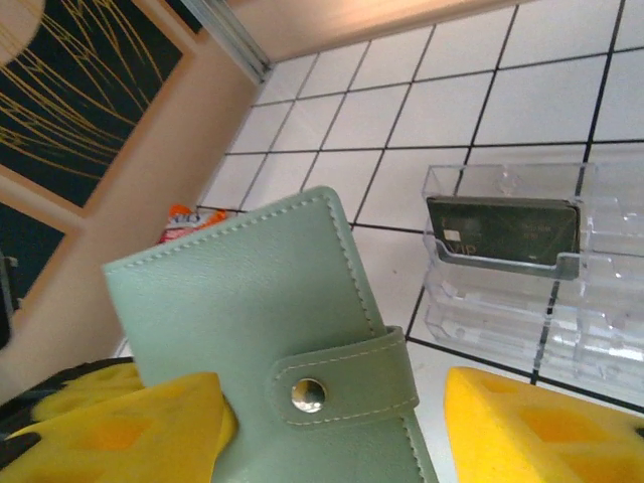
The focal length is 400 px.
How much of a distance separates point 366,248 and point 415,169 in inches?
3.86

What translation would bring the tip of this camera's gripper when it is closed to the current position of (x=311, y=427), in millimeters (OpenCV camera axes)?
(-5, 13, 10)

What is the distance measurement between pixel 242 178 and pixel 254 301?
0.502m

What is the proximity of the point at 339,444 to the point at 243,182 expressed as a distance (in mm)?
510

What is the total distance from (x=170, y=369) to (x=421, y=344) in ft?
0.818

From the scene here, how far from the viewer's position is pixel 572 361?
26.4 cm

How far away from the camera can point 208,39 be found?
2.279ft

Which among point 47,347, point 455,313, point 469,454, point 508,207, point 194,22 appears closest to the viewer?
point 469,454

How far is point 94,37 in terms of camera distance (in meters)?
0.560

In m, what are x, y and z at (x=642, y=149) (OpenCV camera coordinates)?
(0.246, -0.074, 0.302)

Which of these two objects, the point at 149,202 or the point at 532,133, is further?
the point at 149,202

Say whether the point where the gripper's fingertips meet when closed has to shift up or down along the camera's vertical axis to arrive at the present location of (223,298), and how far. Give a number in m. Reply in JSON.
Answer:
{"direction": "up", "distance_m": 0.020}

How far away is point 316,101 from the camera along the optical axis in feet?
1.888

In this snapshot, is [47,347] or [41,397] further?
[47,347]

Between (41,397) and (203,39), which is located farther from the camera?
(203,39)

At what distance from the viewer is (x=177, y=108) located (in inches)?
26.07

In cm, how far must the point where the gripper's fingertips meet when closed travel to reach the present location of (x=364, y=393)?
1.1

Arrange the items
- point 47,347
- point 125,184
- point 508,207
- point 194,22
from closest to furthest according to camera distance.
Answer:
1. point 508,207
2. point 47,347
3. point 125,184
4. point 194,22

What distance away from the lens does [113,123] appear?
58.9 centimetres

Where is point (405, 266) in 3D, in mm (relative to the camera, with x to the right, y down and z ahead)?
(77, 19, 369)

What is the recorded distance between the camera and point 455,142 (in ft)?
1.324

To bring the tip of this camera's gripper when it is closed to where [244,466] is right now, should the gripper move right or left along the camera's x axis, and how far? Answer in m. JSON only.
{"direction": "left", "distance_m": 0.025}

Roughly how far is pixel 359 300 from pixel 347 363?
0.016 m

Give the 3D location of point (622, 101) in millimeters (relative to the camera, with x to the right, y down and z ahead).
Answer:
(251, -121, 328)

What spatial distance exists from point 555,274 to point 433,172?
0.184 m

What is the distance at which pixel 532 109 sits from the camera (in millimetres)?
371

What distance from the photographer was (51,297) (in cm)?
54.7
